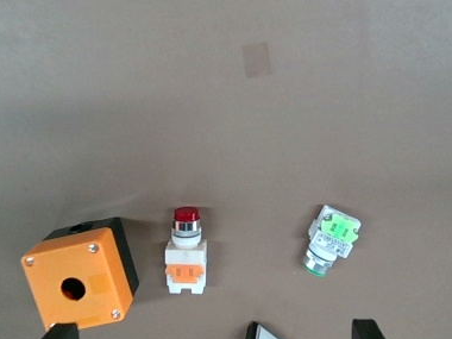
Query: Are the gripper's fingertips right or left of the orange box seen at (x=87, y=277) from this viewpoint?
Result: right
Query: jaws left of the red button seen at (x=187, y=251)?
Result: no
